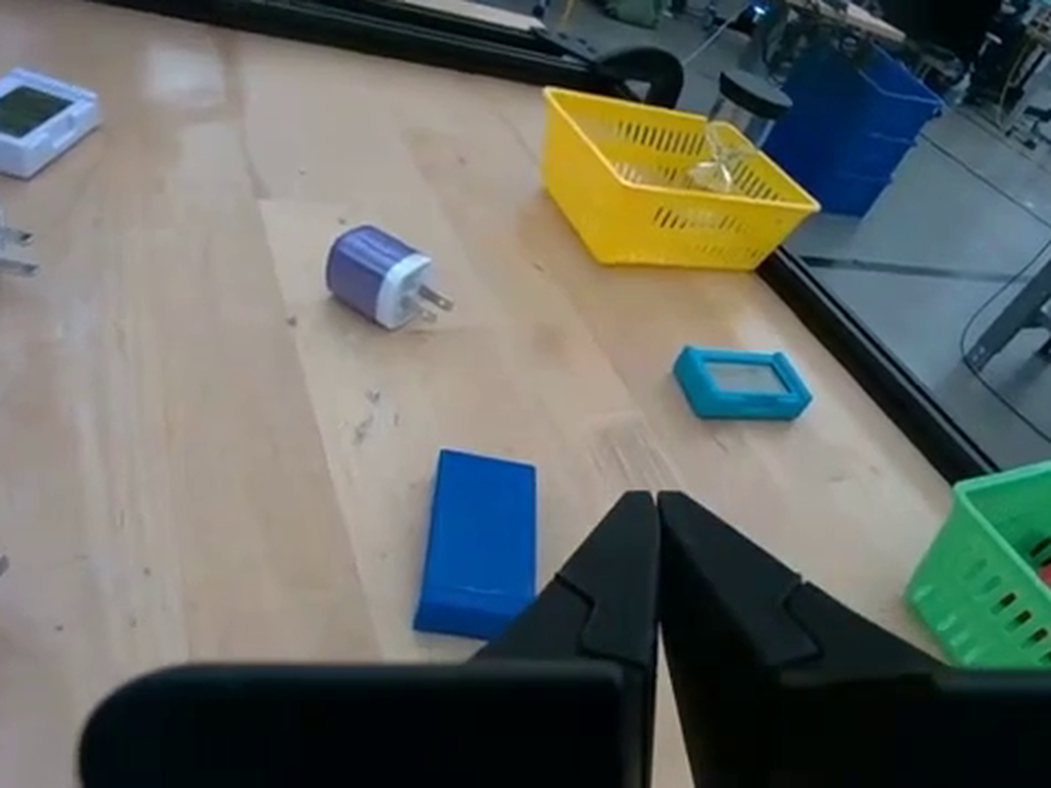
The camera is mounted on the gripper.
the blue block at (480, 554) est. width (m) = 0.03
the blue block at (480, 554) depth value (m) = 0.22
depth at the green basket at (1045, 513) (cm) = 32
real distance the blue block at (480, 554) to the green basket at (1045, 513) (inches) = 10
